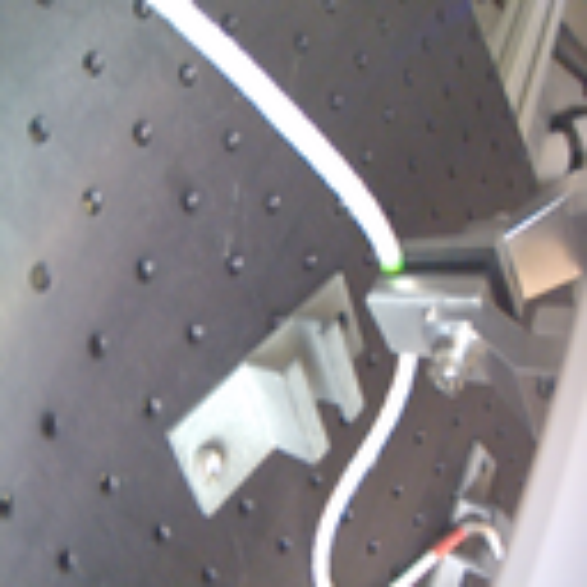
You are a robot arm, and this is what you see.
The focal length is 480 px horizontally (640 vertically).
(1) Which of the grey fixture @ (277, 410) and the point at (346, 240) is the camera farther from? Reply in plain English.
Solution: Seen from the camera, of the grey fixture @ (277, 410) and the point at (346, 240) the further one is the point at (346, 240).
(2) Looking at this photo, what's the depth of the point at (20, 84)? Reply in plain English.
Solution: The distance between the lens and the point at (20, 84) is 12.8 cm.
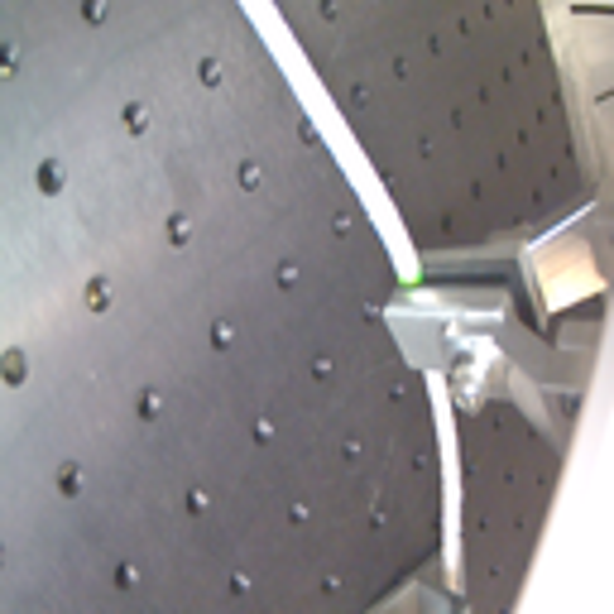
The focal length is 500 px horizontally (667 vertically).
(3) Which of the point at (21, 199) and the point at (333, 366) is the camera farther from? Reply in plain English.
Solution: Seen from the camera, of the point at (21, 199) and the point at (333, 366) the further one is the point at (333, 366).
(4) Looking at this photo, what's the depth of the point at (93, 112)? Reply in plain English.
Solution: The distance between the lens and the point at (93, 112) is 11.2 cm.
